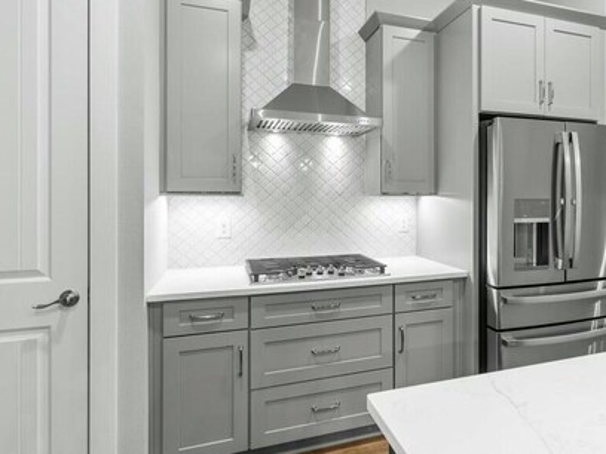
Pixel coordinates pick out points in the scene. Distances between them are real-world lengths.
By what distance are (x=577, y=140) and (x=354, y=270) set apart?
152 cm

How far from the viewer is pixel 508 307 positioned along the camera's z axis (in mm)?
2270

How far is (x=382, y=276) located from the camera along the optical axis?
233cm

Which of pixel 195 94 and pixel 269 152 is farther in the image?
pixel 269 152

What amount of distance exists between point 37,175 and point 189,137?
0.72m

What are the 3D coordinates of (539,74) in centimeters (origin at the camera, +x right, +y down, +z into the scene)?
(146, -94, 235)

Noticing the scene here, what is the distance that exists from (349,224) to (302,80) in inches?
40.5

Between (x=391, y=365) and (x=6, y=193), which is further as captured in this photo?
(x=391, y=365)

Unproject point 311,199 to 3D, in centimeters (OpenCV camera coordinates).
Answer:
(7, -20, 290)

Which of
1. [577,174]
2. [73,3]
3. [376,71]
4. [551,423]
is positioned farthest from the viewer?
[376,71]

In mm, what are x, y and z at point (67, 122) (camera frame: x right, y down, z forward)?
(-944, -438, 1864)

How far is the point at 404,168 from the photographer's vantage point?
8.84ft

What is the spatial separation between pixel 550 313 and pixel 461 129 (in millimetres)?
1214

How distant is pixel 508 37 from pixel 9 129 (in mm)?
2511

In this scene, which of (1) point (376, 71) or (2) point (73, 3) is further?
(1) point (376, 71)

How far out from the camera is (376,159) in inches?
107

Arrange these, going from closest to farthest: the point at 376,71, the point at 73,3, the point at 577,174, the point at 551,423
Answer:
the point at 551,423, the point at 73,3, the point at 577,174, the point at 376,71

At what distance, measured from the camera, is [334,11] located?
285 cm

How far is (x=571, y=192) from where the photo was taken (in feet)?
7.33

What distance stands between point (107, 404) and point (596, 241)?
8.80ft

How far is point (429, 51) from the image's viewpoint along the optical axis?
2686mm

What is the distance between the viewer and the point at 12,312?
186 centimetres

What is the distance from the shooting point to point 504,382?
934mm
